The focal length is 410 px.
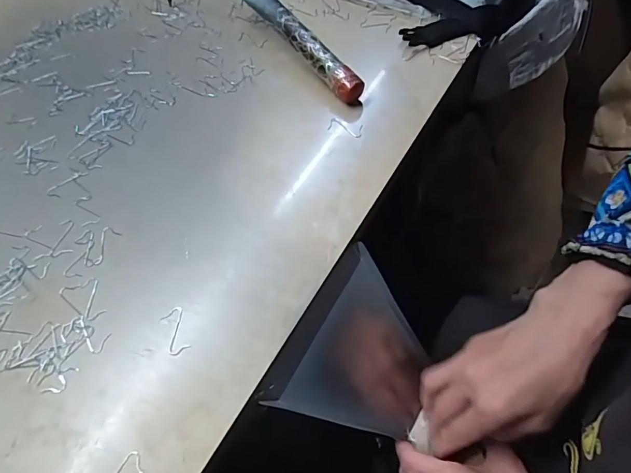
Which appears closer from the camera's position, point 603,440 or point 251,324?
point 603,440

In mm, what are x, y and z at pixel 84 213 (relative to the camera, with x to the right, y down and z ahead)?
(-208, -21, 367)

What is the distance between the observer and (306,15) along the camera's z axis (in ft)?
1.626

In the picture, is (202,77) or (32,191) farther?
(202,77)

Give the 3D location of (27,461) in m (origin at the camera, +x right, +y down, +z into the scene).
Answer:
(-0.188, 0.146, 0.275)

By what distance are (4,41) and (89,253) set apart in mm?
348

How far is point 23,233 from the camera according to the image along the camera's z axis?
36.0 cm

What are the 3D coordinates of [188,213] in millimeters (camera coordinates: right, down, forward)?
(-112, -21, 362)

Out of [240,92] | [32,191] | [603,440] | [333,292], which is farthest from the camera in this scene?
[240,92]

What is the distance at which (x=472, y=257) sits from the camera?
91.7 cm

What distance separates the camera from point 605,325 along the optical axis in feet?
0.951

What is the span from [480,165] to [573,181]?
447mm

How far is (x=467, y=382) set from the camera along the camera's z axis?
1.038 feet

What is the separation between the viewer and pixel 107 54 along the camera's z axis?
474 millimetres

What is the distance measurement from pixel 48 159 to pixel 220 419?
30.6 centimetres

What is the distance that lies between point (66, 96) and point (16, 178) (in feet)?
0.366

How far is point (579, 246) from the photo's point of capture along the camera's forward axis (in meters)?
0.322

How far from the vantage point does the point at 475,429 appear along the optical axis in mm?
309

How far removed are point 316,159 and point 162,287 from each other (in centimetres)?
17.6

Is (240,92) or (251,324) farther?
(240,92)

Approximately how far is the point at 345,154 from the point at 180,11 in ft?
1.032

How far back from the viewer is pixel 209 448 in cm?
27.4

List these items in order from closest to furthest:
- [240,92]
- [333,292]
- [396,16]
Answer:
[333,292], [240,92], [396,16]
